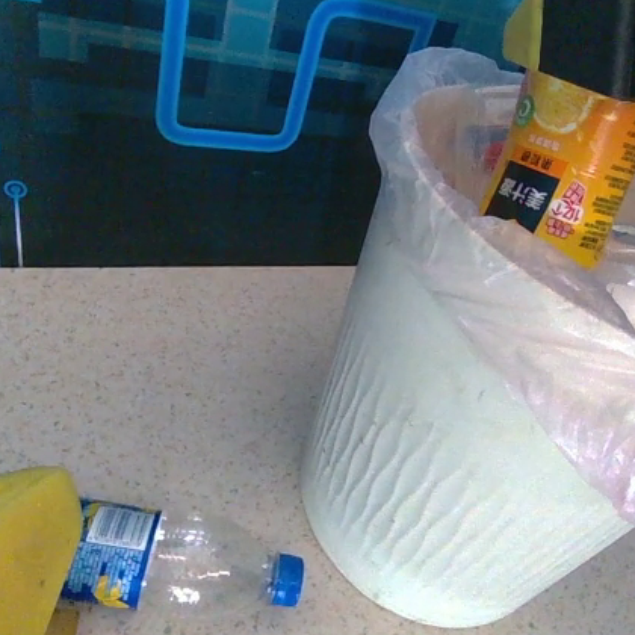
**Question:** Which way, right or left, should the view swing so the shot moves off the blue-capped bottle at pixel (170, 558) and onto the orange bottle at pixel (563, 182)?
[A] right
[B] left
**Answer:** A

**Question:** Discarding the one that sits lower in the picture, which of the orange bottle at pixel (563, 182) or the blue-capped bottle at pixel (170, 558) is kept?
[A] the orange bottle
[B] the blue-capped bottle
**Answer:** A

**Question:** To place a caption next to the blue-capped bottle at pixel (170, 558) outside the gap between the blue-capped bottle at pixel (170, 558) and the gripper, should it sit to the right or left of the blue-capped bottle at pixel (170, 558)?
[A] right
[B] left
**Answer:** B

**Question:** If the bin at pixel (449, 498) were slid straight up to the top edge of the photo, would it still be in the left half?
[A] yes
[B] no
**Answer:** B

